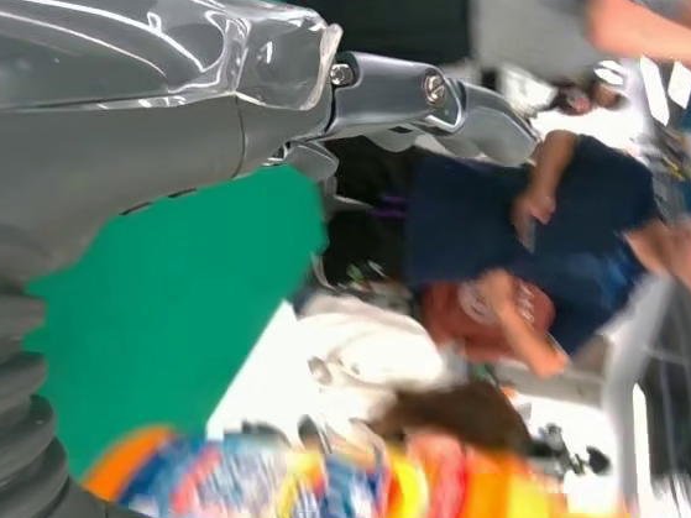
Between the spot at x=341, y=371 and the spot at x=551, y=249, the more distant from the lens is the spot at x=551, y=249.
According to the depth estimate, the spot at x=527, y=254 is 134 cm from the camera.
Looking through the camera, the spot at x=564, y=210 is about 132 cm away.
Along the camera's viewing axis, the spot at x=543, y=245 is 133 cm out.
